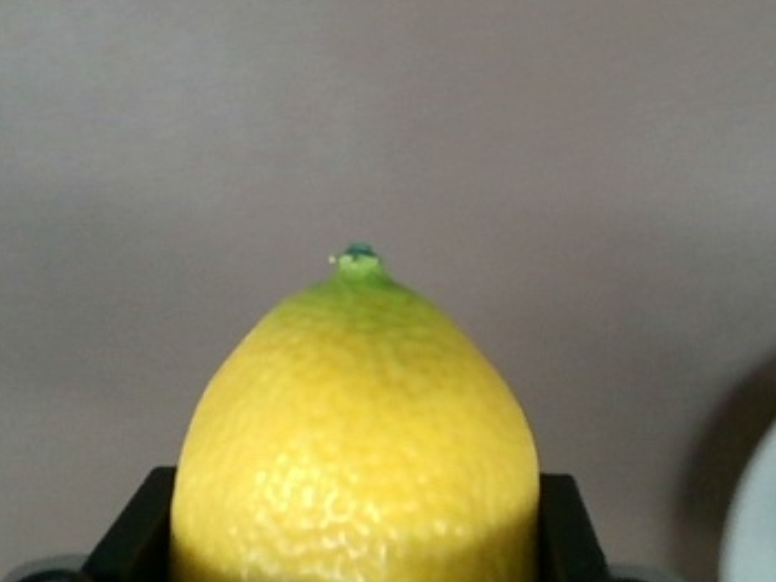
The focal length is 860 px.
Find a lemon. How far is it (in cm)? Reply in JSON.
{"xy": [357, 487], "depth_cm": 11.9}
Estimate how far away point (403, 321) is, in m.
0.141
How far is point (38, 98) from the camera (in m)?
0.354
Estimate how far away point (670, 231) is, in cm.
34.8
